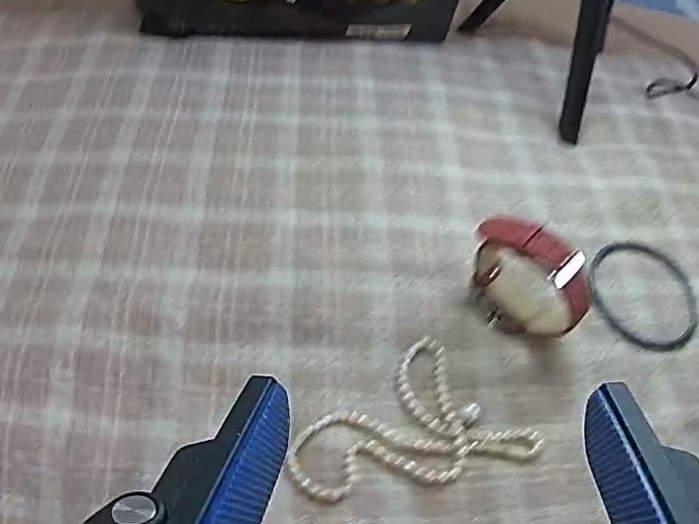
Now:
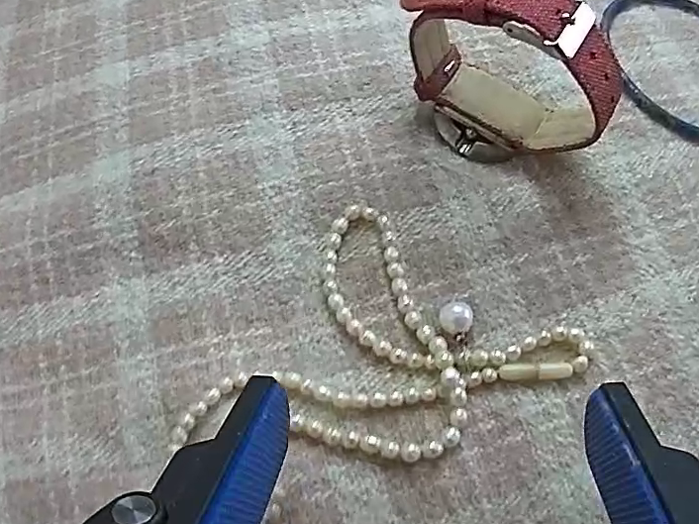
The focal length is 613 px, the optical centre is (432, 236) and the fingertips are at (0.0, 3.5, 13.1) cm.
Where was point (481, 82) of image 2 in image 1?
[511, 285]
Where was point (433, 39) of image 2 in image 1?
[489, 254]
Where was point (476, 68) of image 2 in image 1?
[510, 276]
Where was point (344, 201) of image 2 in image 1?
[418, 335]
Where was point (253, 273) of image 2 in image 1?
[358, 363]
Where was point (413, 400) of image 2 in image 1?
[435, 451]
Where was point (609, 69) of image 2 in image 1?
[586, 294]
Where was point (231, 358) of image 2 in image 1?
[338, 406]
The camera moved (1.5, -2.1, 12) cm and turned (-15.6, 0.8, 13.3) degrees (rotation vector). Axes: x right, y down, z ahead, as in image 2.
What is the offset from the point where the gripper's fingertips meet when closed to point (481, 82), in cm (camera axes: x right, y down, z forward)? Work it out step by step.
In image 1: (511, 285)
Lens distortion: too large to triangulate
Depth: about 18.0 cm
Right of the camera = (x - centre x) * depth / focal length = (481 - 432) * 18.0 / 613 = 1.4 cm
Down from the camera = (y - centre y) * depth / focal length = (82 - 236) * 18.0 / 613 = -4.5 cm
Offset = (right, down, depth) - fingertips = (1.4, -4.5, 18.0) - (0.0, 3.5, 13.1) = (1.4, -8.0, 4.9) cm
Would closing now pinch that exact spot? no
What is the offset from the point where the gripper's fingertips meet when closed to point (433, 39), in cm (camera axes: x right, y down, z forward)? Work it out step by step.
In image 1: (489, 254)
Lens distortion: too large to triangulate
Depth: about 16.4 cm
Right of the camera: about 0.0 cm
Down from the camera: about -5.5 cm
Offset = (right, down, depth) - fingertips = (0.0, -5.5, 16.4) - (0.0, 3.5, 13.1) = (0.0, -9.0, 3.3) cm
Would closing now pinch that exact spot? no
